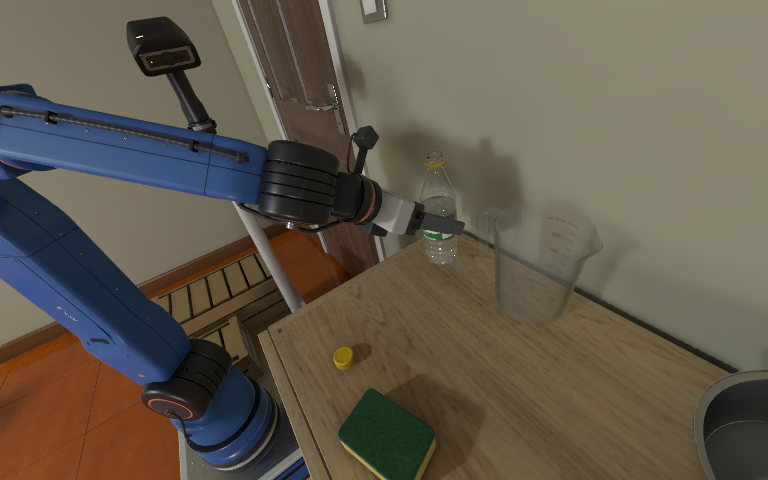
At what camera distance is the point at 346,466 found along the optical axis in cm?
32.9

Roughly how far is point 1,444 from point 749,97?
249.1cm

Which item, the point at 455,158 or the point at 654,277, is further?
the point at 455,158

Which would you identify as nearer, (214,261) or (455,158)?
(455,158)

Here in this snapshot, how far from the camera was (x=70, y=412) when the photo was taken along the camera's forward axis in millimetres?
1363

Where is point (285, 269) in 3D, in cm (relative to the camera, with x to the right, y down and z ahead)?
(-66.5, 19.9, 196.4)

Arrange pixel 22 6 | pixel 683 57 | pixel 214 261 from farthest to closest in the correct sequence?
1. pixel 214 261
2. pixel 22 6
3. pixel 683 57

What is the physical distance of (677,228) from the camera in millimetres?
335

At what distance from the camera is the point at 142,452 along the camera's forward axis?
1.161 m

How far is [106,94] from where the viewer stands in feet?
4.936

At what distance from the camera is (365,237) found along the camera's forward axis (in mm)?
1253

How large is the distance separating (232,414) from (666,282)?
0.900 m

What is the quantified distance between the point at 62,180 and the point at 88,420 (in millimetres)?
1213

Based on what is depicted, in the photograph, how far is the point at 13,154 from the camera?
12.02 inches

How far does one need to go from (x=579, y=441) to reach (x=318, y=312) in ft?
1.309

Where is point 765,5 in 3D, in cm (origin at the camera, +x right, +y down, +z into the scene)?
(29.6, -18.2, 22.6)

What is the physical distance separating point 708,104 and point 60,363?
263.4 cm

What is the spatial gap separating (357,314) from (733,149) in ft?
1.603

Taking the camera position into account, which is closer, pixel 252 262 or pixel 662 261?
pixel 662 261

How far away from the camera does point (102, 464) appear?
3.774ft

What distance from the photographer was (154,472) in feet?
3.593

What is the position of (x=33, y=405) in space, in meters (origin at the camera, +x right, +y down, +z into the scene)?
(-1.722, 0.813, 1.429)

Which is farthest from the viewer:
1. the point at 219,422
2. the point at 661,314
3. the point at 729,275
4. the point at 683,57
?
the point at 219,422
